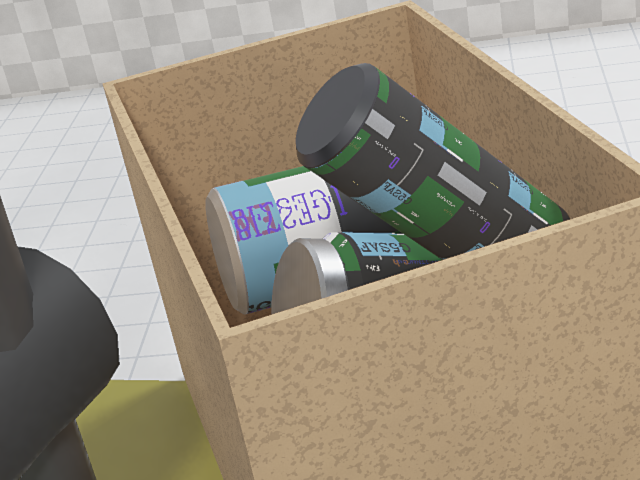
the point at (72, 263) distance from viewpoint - 96.9 centimeters.
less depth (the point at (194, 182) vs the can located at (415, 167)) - The can located at (415, 167).
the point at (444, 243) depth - 52.2 centimeters.
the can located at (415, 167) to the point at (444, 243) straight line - 4.5 centimeters.
